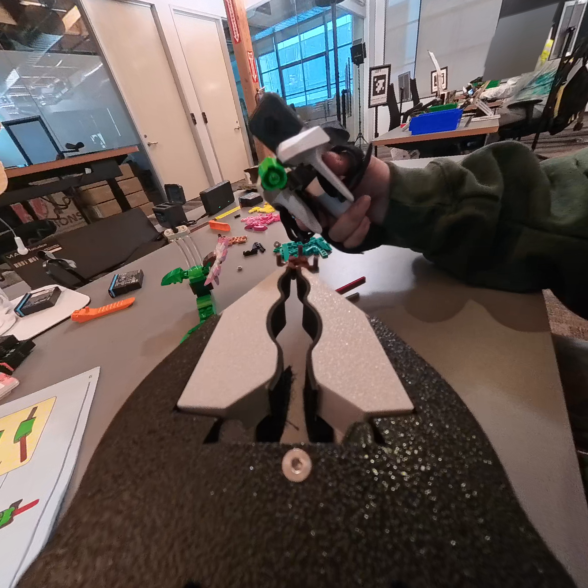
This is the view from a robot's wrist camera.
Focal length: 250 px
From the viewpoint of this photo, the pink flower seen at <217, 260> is 0.9 feet away.
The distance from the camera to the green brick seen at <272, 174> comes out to 0.5 feet.
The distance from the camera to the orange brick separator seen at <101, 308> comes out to 1.1 feet.
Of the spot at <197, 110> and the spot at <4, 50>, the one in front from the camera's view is the spot at <4, 50>.
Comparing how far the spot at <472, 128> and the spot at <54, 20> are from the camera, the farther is the spot at <54, 20>.
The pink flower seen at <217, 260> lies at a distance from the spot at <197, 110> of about 16.4 feet.
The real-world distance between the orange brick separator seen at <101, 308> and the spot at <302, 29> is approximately 22.3 feet.
